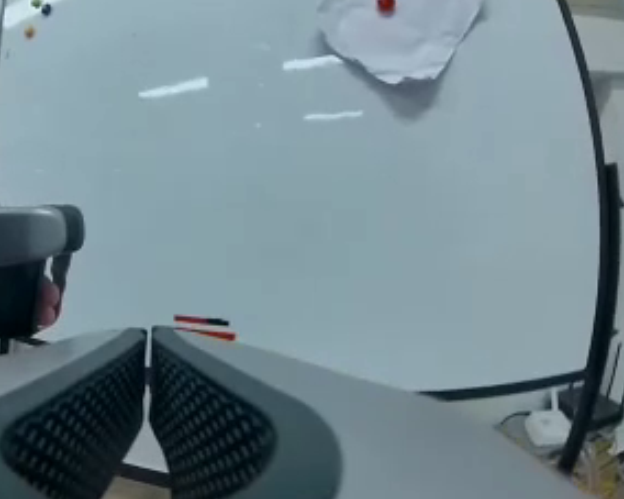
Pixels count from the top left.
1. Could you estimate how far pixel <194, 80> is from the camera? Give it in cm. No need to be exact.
48
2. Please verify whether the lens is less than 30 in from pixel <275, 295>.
Yes
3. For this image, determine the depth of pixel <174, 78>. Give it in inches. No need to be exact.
19
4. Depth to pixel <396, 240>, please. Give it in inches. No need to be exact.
21
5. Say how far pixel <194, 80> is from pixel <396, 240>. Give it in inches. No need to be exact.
16
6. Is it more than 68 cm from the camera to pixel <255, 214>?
No
